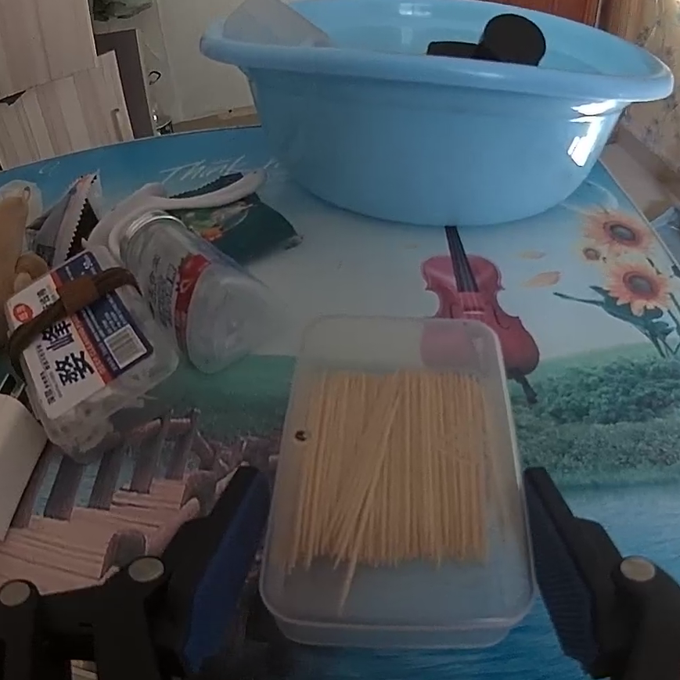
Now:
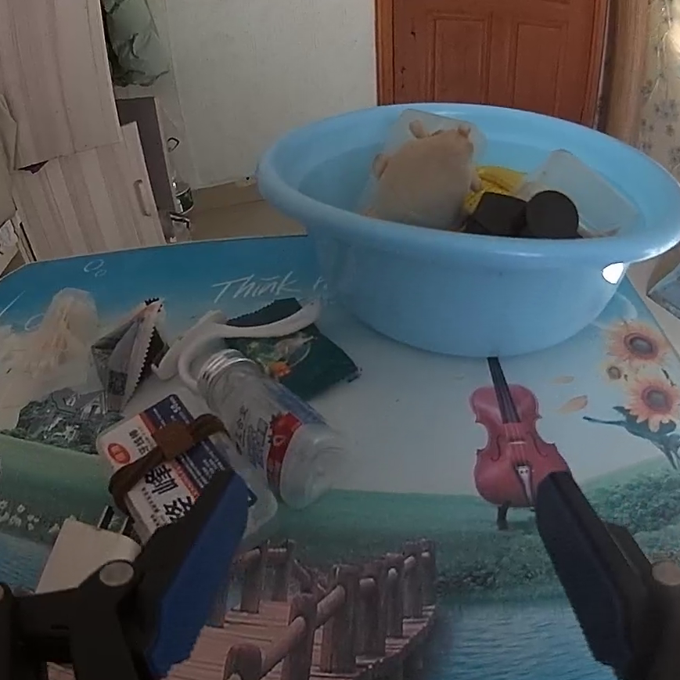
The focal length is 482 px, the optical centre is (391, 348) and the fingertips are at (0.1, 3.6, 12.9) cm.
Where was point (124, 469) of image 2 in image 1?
[23, 326]
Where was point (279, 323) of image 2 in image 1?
[218, 192]
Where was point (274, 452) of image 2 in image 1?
[180, 301]
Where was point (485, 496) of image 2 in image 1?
[431, 367]
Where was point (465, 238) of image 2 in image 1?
[417, 57]
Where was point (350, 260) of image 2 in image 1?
[301, 130]
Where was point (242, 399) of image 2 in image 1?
[156, 247]
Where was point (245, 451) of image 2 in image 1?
[156, 308]
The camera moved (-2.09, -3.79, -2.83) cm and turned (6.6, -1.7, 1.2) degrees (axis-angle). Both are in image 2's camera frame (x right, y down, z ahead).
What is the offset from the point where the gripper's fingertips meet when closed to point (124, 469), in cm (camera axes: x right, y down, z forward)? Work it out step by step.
Match in image 1: (23, 326)
Lens distortion: too large to triangulate
Estimated depth ≈ 16.7 cm
Right of the camera ≈ -10.7 cm
Down from the camera ≈ 4.8 cm
Offset = (right, down, depth) - fingertips = (-10.7, 4.8, 16.7) - (0.1, 3.6, 12.9) = (-10.8, 1.2, 3.8) cm
Is that point where the fingertips would close? no
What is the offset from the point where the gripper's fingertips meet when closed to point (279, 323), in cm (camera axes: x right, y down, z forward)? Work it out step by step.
Match in image 1: (218, 192)
Lens distortion: too large to triangulate
Estimated depth ≈ 26.7 cm
Right of the camera = (x - centre x) · depth / focal length = (279 - 391) · 26.7 / 482 = -6.2 cm
Down from the camera = (y - centre y) · depth / focal length = (323 - 348) · 26.7 / 482 = -1.4 cm
Offset = (right, down, depth) - fingertips = (-6.2, -1.4, 26.7) - (0.1, 3.6, 12.9) = (-6.3, -5.0, 13.8) cm
Is that point where the fingertips would close? no
